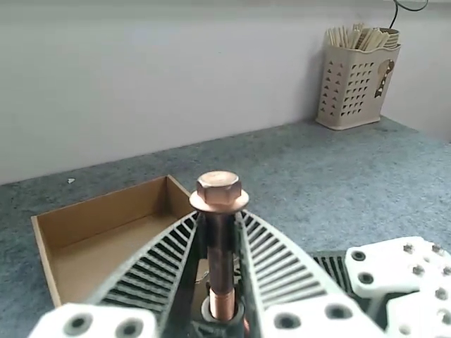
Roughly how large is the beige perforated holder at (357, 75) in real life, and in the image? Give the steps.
Actual size: about 15.8 cm
Opposite edges: (352, 127), (363, 51)
Apparent size = sqrt((363 - 352)^2 + (127 - 51)^2) = 77 px
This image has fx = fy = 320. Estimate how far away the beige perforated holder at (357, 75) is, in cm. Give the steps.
Distance = focal length * actual size / apparent size = 320 * 15.8 / 77 = 65.7 cm
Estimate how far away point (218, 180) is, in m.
0.12
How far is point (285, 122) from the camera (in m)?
0.68
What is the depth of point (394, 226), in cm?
40.9
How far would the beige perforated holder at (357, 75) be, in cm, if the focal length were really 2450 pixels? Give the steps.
Distance = focal length * actual size / apparent size = 2450 * 15.8 / 77 = 502.7 cm
